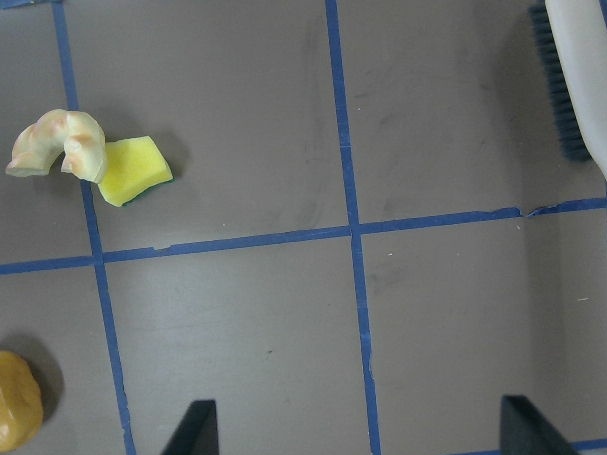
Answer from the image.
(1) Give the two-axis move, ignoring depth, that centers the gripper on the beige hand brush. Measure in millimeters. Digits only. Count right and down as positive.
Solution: [+207, -142]
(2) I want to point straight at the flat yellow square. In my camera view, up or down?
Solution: up
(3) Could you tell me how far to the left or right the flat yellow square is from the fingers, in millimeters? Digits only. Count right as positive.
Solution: -178
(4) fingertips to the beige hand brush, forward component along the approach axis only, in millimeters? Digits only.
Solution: 216
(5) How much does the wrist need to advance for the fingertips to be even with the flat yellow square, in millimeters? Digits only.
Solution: 256
